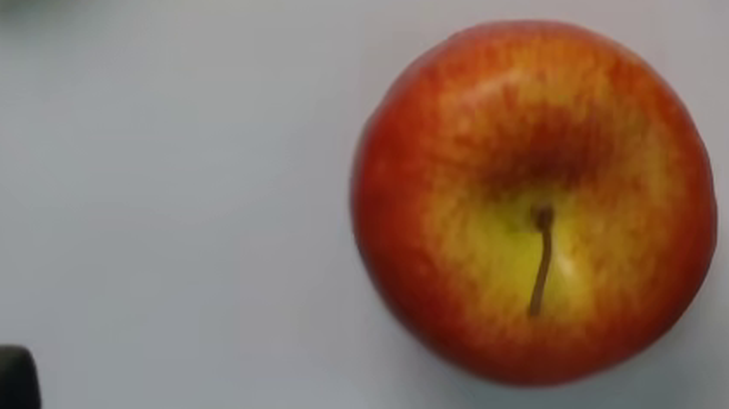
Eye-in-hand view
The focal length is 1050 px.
Q: what sideways move puts the gripper in line with the apple? (in millimeters) No need to be exact.
A: right by 22
Q: What distance is the apple from the camera at? (in millimeters) No need to be exact. Digits only.
A: 214
